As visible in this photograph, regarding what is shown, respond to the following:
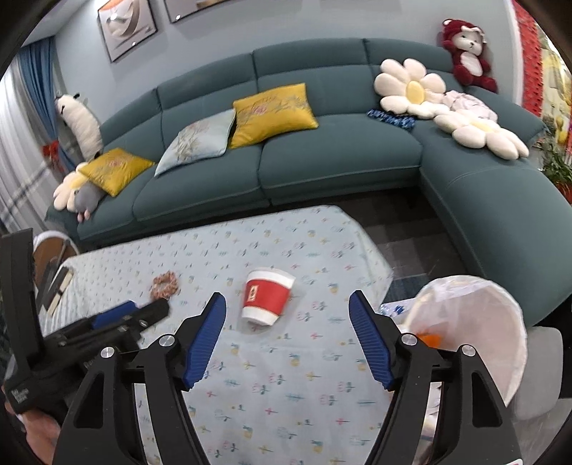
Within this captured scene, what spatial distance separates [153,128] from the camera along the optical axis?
3.987 feet

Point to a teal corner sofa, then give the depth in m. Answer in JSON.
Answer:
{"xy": [321, 157], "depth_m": 0.810}

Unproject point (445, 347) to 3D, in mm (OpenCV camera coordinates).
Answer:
(349, 235, 356)

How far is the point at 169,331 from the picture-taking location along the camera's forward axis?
0.36 metres

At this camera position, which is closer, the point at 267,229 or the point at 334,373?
the point at 334,373

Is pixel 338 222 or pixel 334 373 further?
pixel 338 222

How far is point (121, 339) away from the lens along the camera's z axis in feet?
0.34

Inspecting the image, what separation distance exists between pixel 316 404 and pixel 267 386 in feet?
0.25

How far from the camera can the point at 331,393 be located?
24.5 centimetres

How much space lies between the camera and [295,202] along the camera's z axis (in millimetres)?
1011

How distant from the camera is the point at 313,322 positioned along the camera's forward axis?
0.33 meters

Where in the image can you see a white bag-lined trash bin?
(475, 322)

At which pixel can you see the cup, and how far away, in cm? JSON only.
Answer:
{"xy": [266, 298], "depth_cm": 33.4}

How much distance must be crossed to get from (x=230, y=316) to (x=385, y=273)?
15.96 inches

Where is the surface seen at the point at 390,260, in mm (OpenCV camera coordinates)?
(443, 84, 877)

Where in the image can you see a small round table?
(53,250)

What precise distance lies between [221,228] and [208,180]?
45.1cm

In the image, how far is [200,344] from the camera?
85 mm

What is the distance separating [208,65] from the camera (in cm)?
103.7

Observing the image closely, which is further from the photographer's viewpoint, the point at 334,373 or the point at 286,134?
the point at 286,134

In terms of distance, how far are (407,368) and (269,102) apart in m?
1.17
